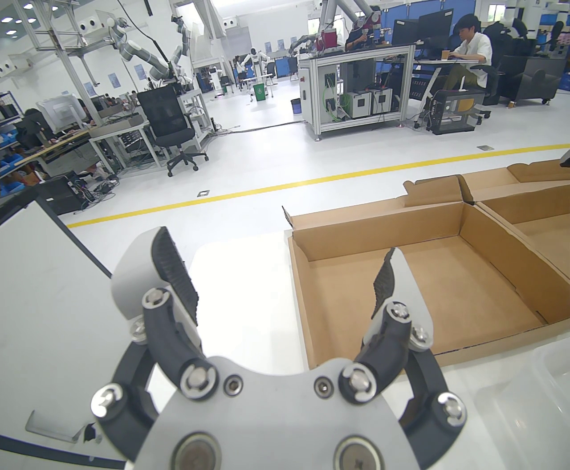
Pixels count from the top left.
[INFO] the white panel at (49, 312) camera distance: 0.361 metres.
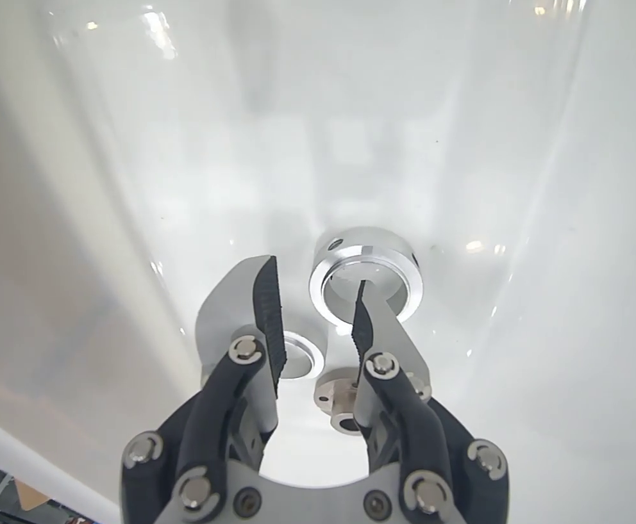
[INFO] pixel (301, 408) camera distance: 0.227 metres.
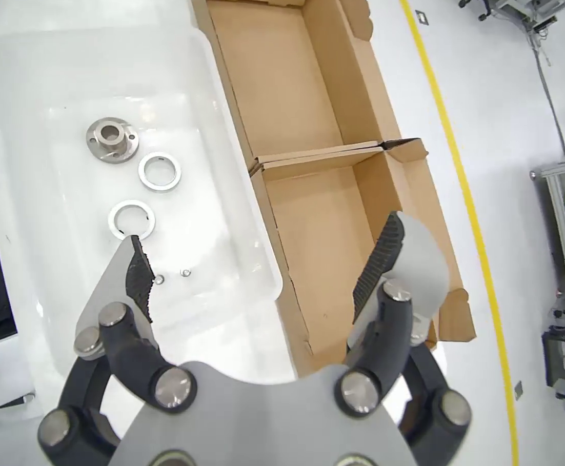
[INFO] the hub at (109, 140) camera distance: 0.272 metres.
